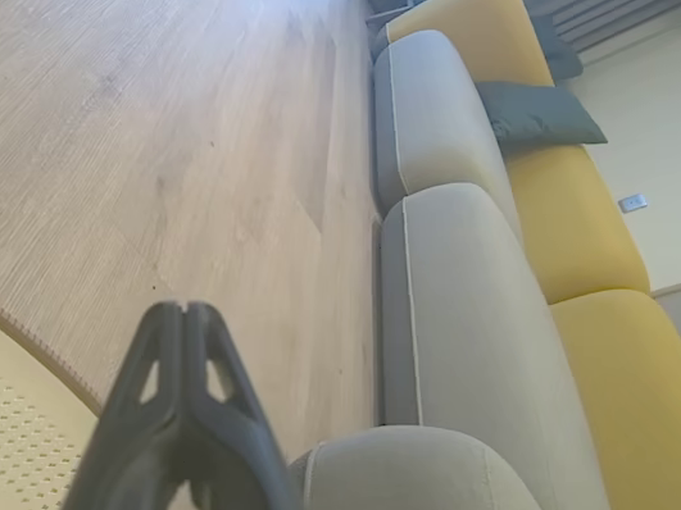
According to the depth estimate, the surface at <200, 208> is 106.4 centimeters from the camera.
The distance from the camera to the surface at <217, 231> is 108.8 centimeters.
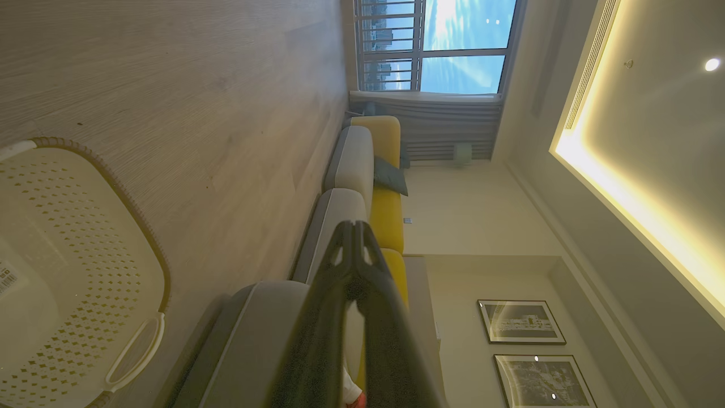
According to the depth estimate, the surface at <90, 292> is 42.1 centimeters from the camera.
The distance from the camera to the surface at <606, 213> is 251.3 centimeters.
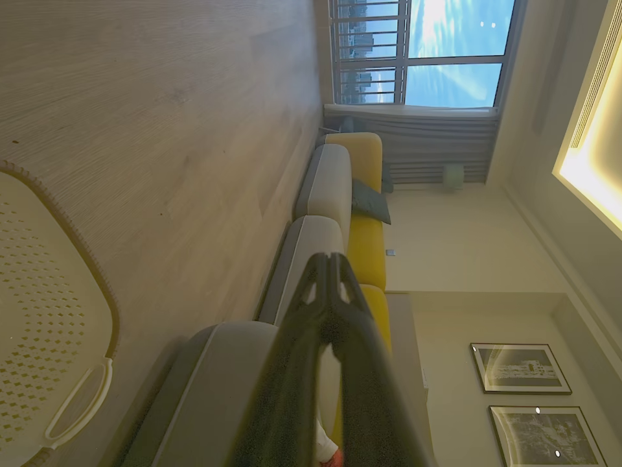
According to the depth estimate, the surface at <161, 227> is 80.6 centimeters from the camera.
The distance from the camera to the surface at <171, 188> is 84.7 centimeters.
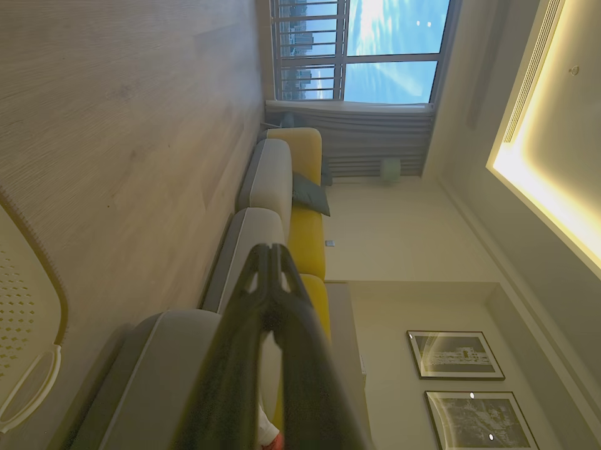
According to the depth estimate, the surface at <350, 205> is 370.1 centimeters from the camera.
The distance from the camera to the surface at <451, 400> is 227.6 centimeters.
